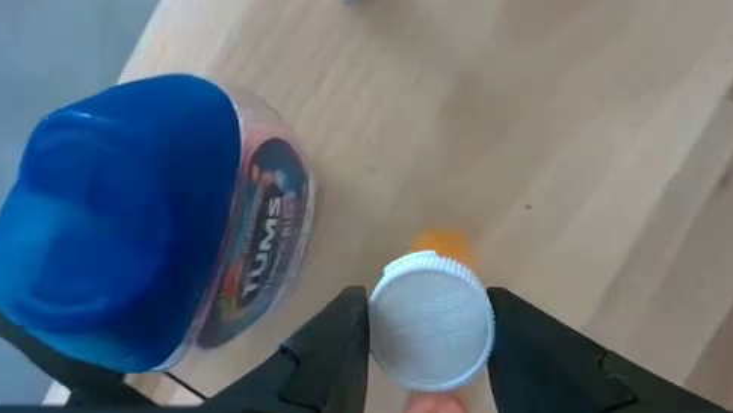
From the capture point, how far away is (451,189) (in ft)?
0.549

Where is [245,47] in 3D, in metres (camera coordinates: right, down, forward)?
(-0.044, -0.057, 0.182)

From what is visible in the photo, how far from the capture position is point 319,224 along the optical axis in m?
0.176

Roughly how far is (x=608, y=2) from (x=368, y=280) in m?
0.123

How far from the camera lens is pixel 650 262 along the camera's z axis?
0.291 meters

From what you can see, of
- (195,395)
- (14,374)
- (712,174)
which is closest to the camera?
(195,395)

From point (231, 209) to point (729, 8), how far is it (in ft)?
0.542

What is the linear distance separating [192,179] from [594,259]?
0.416 ft

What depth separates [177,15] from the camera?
0.623 ft

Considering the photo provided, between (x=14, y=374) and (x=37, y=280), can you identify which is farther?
(x=14, y=374)

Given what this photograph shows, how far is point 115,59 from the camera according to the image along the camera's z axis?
131.6 cm

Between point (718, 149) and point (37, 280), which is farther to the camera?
point (718, 149)

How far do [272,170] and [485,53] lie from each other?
0.283ft

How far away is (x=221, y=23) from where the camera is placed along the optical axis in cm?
18.6

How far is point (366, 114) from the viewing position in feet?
0.570

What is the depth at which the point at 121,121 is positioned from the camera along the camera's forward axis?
9.2 cm

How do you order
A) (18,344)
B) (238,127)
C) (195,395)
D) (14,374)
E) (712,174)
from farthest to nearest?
1. (14,374)
2. (712,174)
3. (195,395)
4. (18,344)
5. (238,127)

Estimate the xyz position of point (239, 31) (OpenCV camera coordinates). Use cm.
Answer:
(-4.6, -6.4, 18.4)

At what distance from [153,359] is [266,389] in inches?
2.03

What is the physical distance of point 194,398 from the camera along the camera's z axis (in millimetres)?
181

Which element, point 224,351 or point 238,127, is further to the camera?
point 224,351

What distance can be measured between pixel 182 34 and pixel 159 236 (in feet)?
0.407

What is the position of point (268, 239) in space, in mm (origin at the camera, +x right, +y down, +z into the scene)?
(-25, 9, 126)
